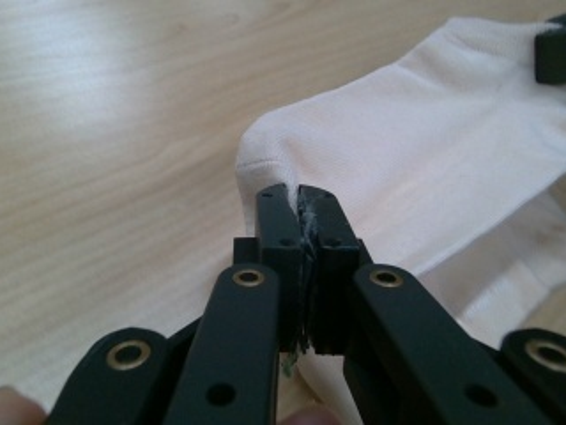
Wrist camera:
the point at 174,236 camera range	6.2in
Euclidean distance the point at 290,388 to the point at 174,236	3.0in
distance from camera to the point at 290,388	5.0in
